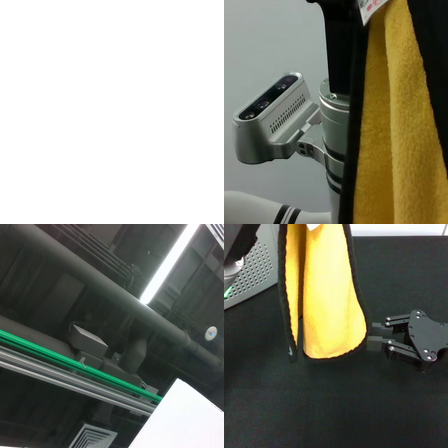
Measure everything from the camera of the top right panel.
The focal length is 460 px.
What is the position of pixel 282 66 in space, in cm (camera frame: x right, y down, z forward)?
(-8.3, -7.0, 72.2)

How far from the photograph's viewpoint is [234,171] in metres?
0.722

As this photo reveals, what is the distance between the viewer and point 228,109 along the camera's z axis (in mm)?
730

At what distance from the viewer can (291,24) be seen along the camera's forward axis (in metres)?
0.723

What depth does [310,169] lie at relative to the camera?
0.708 m

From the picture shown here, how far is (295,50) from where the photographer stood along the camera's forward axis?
721 millimetres

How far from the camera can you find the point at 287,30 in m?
0.724

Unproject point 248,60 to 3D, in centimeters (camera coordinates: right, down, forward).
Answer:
(-13.8, -8.0, 73.0)

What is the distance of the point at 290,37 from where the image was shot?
722 mm

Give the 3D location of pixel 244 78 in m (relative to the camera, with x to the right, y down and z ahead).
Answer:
(-0.144, -0.053, 0.729)

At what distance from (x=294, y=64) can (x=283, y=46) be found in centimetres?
3.4

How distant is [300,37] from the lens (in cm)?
72.0

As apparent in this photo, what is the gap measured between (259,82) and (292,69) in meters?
0.056

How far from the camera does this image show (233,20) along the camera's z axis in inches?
28.93
